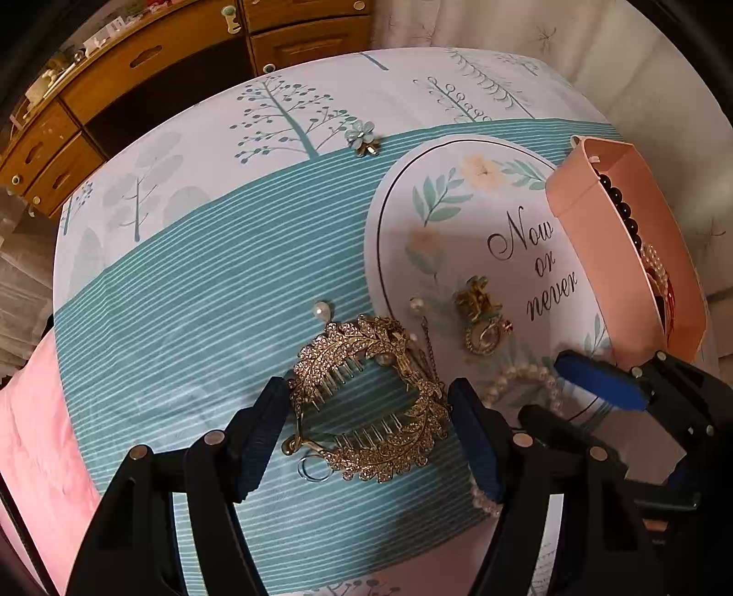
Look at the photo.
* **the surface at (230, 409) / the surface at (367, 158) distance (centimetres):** 15.8
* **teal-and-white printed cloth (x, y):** (193, 284)
